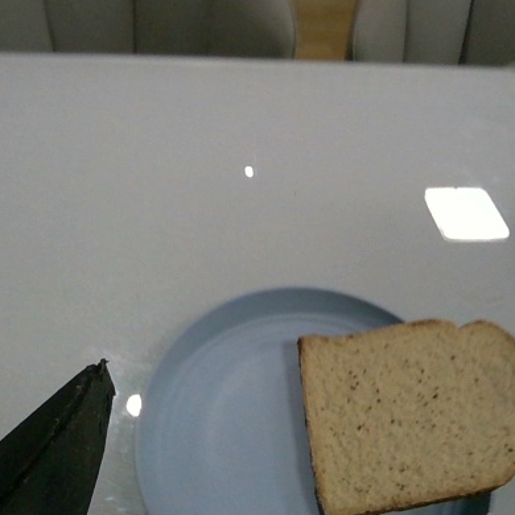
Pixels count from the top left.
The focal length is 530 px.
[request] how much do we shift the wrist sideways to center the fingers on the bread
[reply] 79mm to the right
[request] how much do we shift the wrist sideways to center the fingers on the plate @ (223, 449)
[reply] 31mm to the left
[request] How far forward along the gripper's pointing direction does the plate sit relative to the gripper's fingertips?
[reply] 124mm
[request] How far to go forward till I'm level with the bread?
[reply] 126mm
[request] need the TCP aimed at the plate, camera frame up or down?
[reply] Down
